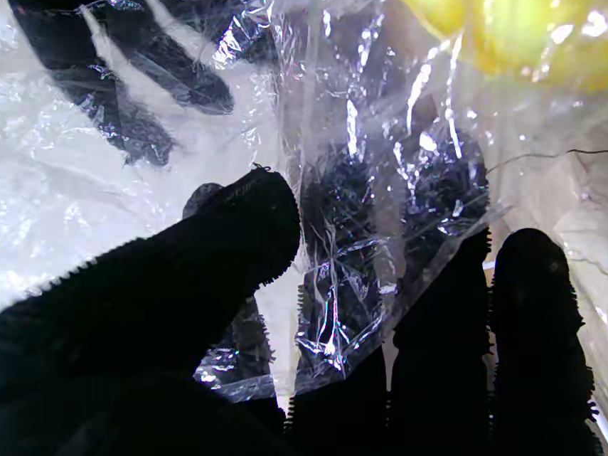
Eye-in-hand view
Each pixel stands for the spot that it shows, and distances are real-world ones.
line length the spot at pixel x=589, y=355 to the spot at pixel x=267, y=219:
0.238 meters
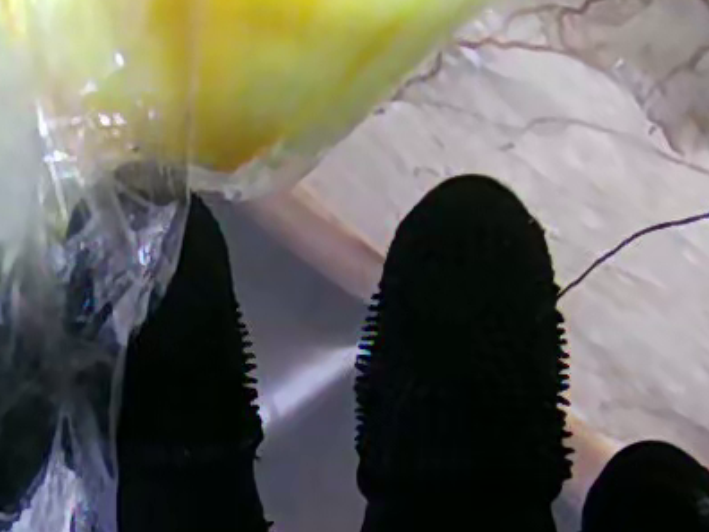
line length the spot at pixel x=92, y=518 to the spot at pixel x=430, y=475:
0.036 meters
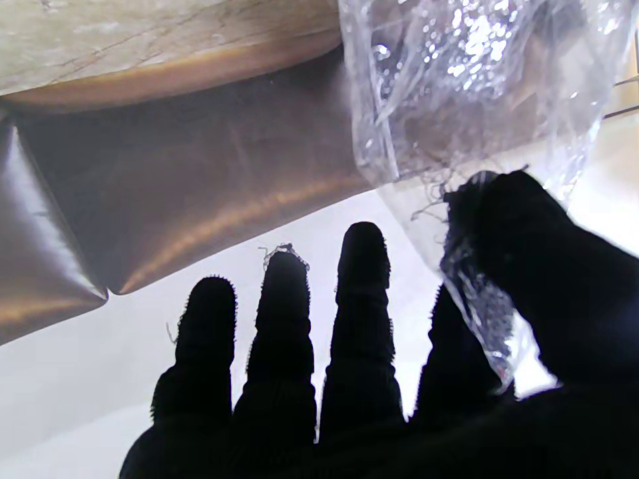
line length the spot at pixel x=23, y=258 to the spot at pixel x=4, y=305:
0.047 meters
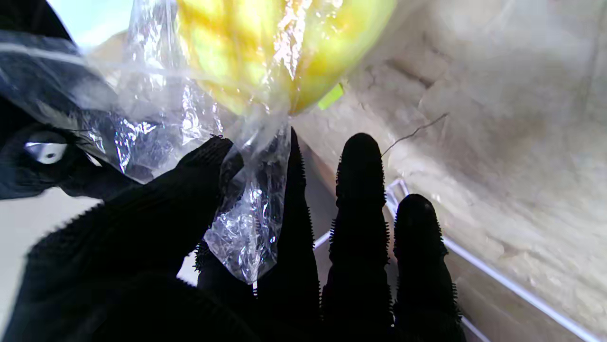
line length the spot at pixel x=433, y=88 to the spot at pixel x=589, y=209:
0.094 meters
